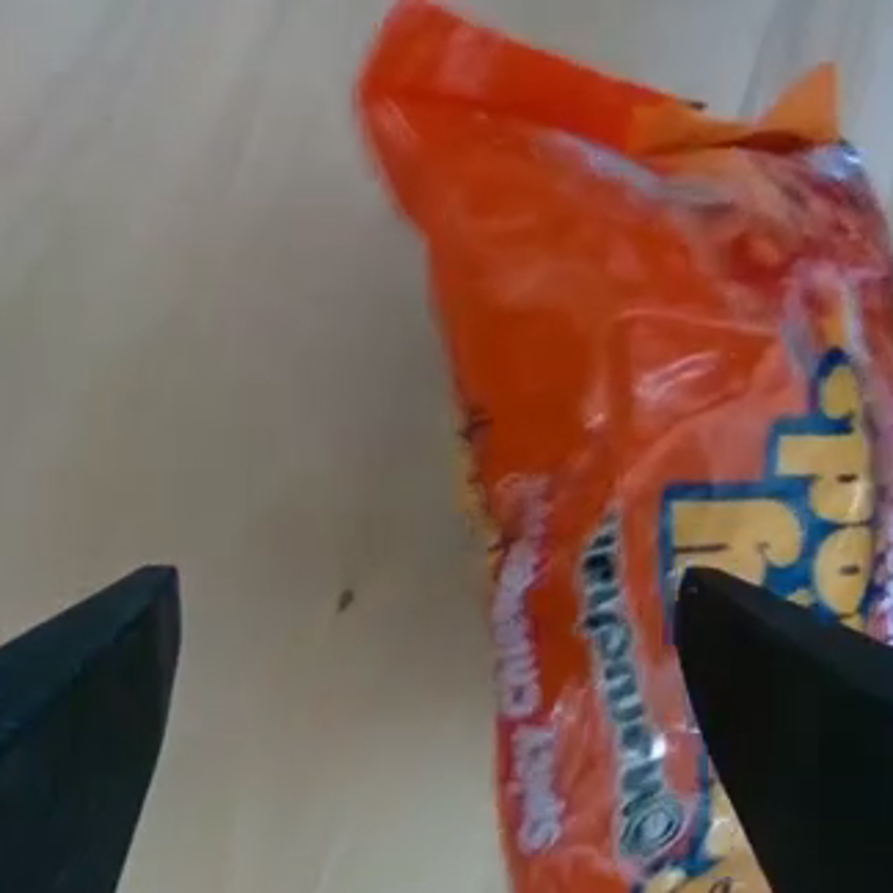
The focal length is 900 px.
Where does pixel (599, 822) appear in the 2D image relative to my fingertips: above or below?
below
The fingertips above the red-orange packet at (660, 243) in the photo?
no
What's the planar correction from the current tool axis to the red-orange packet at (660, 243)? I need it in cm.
right: 2.9 centimeters and up: 4.1 centimeters
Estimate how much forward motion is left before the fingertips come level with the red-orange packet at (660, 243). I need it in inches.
approx. 0.6 inches
